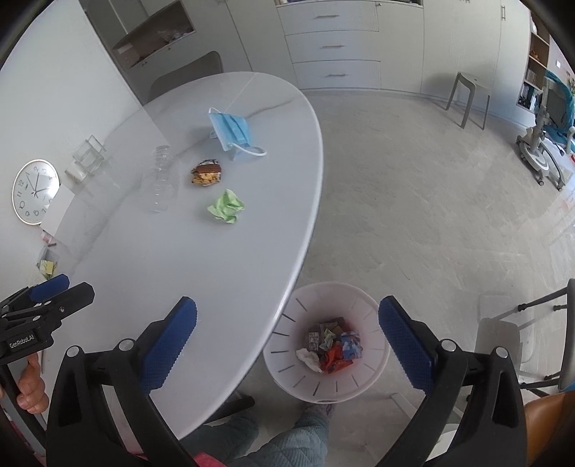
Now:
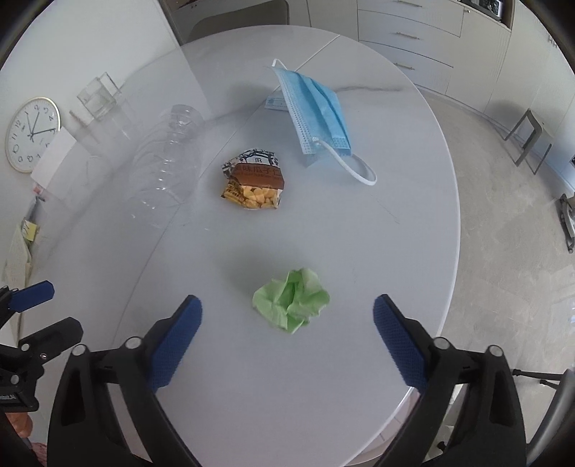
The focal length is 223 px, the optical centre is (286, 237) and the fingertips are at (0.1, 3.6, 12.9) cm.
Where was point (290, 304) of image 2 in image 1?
[224, 207]
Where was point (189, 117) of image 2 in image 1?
[168, 152]
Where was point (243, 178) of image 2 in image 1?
[200, 170]
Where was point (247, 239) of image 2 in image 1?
[206, 198]
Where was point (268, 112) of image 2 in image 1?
[211, 140]
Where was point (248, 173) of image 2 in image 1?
[202, 168]
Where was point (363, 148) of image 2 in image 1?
[262, 141]
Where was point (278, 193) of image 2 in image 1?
[218, 174]
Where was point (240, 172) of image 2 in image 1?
[198, 168]
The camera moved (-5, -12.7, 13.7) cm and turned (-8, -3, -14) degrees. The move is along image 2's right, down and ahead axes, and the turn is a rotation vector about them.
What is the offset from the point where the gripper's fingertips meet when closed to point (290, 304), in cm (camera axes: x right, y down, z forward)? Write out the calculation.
Match in image 1: (224, 207)
Lens distortion: small
Without the rotation = (224, 207) rotated by (8, 3, 14) degrees = (248, 162)
Disparity in y = 162 - 304 = -142 px
Pixels from centre = 162 - 237 = -75 px
Depth = (focal length × move down - pixels from centre × move ahead) / disparity = (223 × (-12.7) - (-75) × 13.7) / (-142) = (-2832.1 - (-1027.5)) / (-142) = -1804.6 / (-142) = 12.7 cm
Right of the camera ≈ 0.2 cm
Down from the camera ≈ 4.0 cm
Offset = (right, down, depth) - fingertips = (0.2, 4.0, 12.7) - (0.1, 3.6, 12.9) = (0.1, 0.4, -0.2) cm
Between the fingers? yes
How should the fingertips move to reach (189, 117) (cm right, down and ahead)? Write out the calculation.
Match in image 1: (168, 152)
Lens distortion: too large to triangulate
Depth by eye ≈ 20.6 cm
Right of the camera ≈ -10.9 cm
Down from the camera ≈ -13.5 cm
Offset = (right, down, depth) - fingertips = (-10.9, -13.5, 20.6) - (0.1, 3.6, 12.9) = (-11.0, -17.1, 7.7) cm
Between the fingers? no
